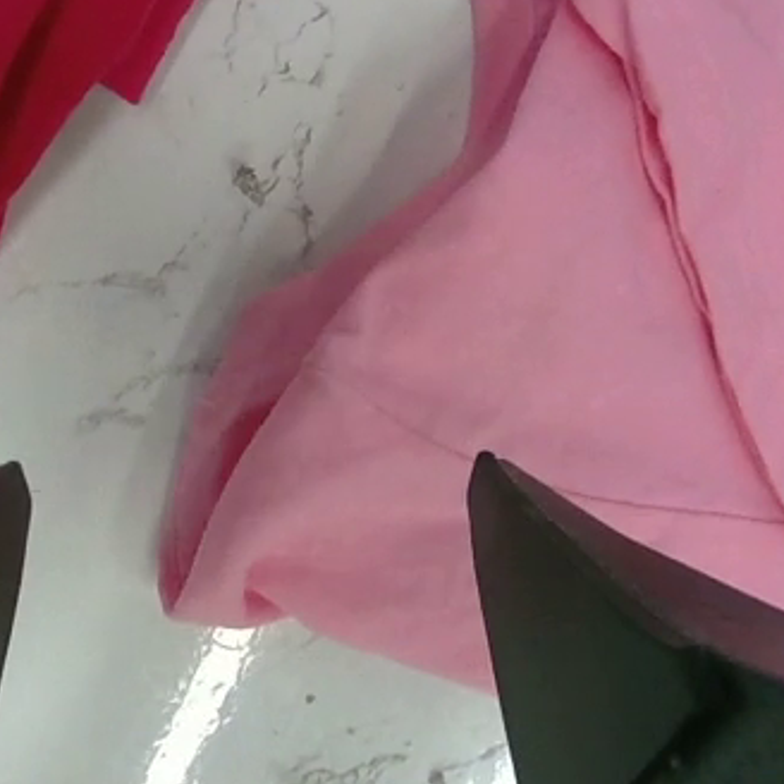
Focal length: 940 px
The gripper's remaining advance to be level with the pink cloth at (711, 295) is 3 inches.
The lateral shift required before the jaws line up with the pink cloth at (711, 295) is 5 inches right.
